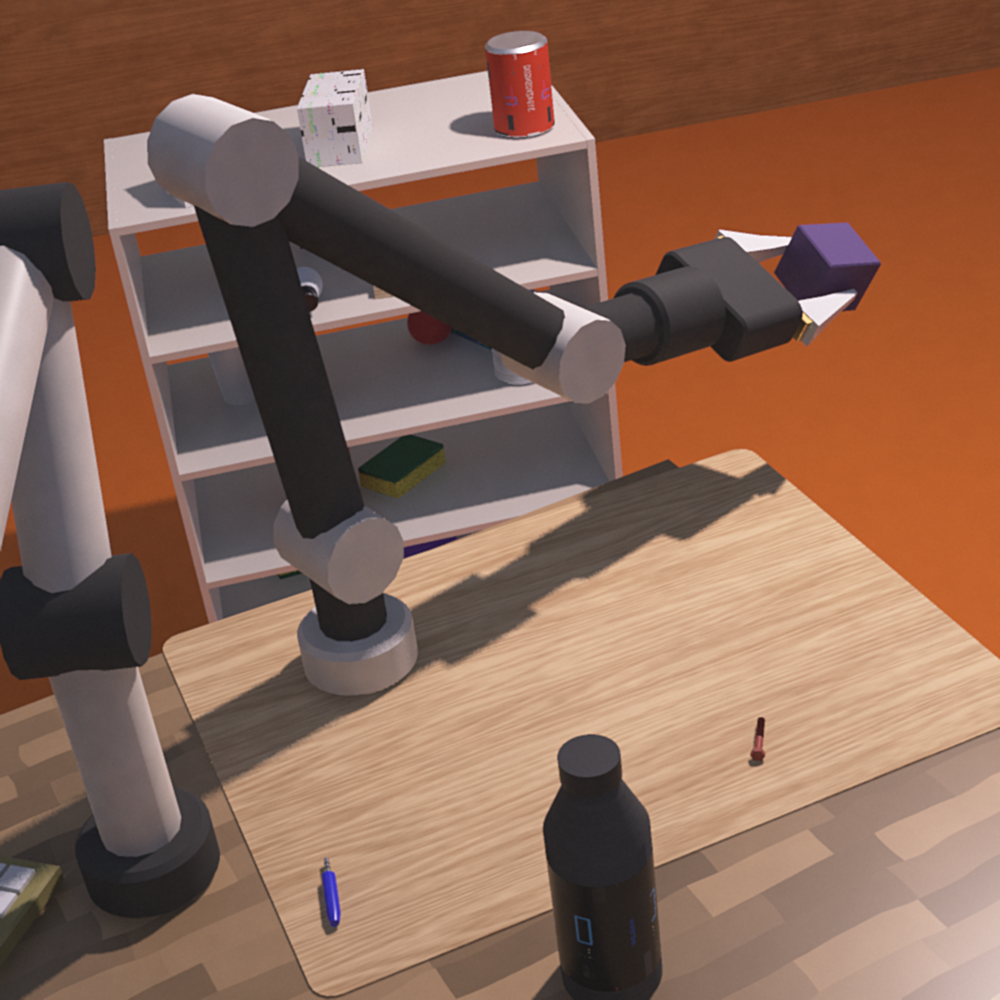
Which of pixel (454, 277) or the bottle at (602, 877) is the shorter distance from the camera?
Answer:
The bottle at (602, 877) is closer to the camera.
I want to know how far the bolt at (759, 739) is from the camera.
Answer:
Around 988 mm.
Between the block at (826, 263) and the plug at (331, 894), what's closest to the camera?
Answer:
Looks like the plug.
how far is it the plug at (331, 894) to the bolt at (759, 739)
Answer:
Looks like 267 mm.
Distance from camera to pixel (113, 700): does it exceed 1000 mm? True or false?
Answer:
False.
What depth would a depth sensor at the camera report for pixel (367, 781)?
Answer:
Somewhere near 1004 mm.
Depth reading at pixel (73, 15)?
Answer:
It's 3843 mm away.
